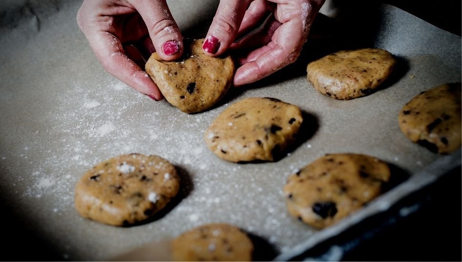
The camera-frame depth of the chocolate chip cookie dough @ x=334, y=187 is 34 centimeters.
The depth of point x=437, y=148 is 36 centimeters.
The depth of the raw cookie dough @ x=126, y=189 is 37 centimeters.
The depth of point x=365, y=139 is 39 centimeters.
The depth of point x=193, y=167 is 39 centimeters.
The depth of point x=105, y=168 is 38 centimeters.
